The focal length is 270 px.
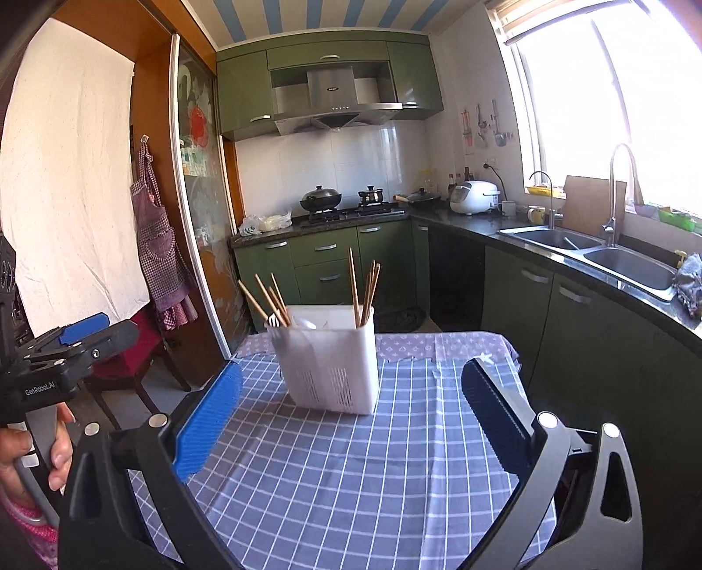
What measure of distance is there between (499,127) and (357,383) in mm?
1830

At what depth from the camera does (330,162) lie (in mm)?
2169

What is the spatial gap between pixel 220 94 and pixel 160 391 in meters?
2.243

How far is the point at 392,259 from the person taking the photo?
1978mm

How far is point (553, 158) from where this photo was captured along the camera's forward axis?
1086 millimetres

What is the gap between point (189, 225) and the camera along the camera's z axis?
3.747 feet

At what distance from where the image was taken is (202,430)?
0.074 m

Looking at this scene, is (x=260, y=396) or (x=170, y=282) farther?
(x=170, y=282)

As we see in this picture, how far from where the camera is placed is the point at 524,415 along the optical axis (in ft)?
0.219

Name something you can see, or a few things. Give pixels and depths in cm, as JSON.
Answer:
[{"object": "steel range hood", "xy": [334, 103], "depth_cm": 172.3}]

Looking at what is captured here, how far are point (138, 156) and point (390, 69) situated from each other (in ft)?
6.160

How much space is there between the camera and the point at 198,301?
130.3cm

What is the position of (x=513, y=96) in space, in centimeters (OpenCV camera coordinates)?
(100.2, -117.3, 109.2)

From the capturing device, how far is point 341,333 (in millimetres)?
323

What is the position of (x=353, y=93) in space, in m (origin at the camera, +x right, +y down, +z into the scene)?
(0.035, -1.538, 1.710)

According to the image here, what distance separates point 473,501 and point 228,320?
161.6 centimetres

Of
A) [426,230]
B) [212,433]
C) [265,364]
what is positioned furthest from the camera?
[426,230]

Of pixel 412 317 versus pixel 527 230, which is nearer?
pixel 527 230
